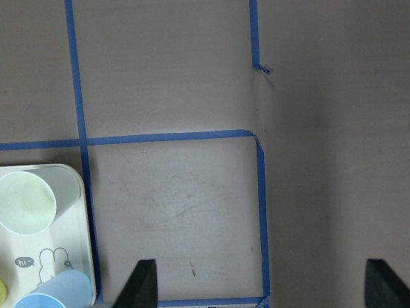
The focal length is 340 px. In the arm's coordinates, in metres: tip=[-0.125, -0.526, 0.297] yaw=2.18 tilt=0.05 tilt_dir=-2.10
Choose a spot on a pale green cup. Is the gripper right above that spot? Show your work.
Pale green cup: at (25, 201)
Spot straight below the gripper: (253, 169)
Offset right in the image ≈ -0.293 m
Offset up in the image ≈ -0.031 m
Image right, in the arm's axes = (cos(yaw), sin(yaw)) = (cos(2.18), sin(2.18)) = (-0.572, 0.820)
Image up, in the arm's axes = (-sin(yaw), cos(yaw)) = (-0.820, -0.572)
Move = offset right × image right + offset up × image up = -0.293 × (-0.572, 0.820) + (-0.031) × (-0.820, -0.572) = (0.193, -0.223) m
New position = tip + move = (-0.125, -0.526) + (0.193, -0.223) = (0.068, -0.749) m
Distance to move = √(0.193² + (-0.223)²) = 0.295 m
Lined up (within 0.02 m)? 0.295 ≥ 0.02, so no
